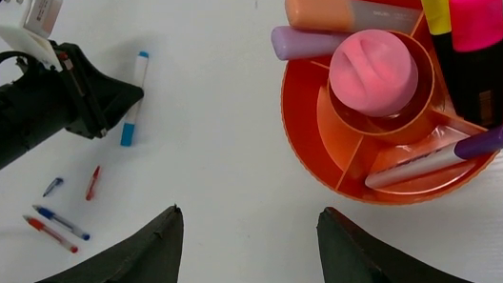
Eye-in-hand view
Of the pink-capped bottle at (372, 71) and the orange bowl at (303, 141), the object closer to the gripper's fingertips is the pink-capped bottle.
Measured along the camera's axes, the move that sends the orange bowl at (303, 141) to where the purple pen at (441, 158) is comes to 0.076 m to the right, 0.013 m down and 0.063 m back.
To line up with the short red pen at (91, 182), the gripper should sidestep left.
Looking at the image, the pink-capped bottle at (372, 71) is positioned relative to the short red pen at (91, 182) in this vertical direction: up.
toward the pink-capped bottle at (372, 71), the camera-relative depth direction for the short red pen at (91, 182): closer
